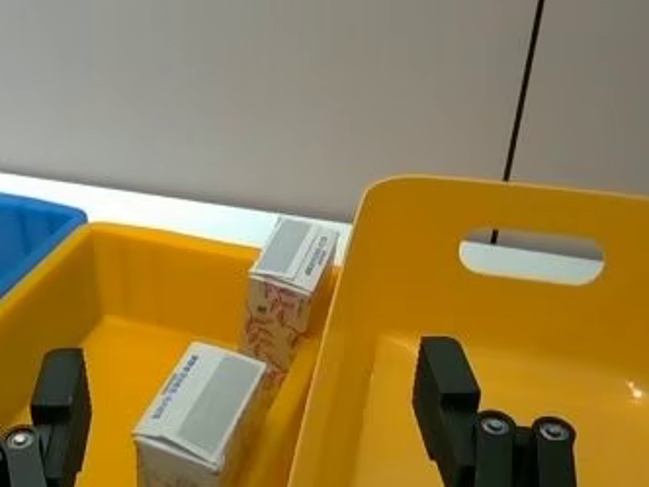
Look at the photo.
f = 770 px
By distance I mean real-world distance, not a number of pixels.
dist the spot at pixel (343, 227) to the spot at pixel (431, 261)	18 centimetres
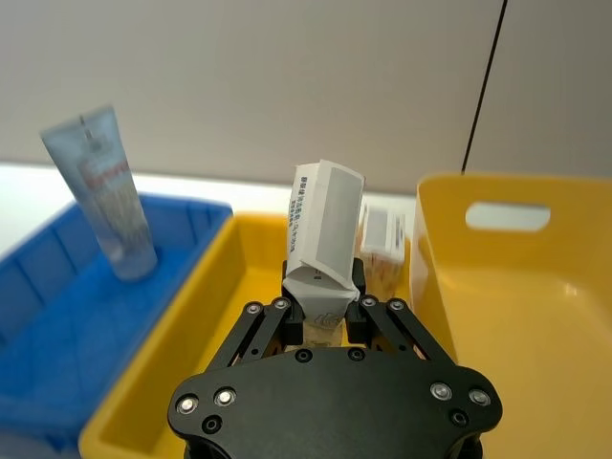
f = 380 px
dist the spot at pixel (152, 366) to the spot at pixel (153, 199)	21 centimetres
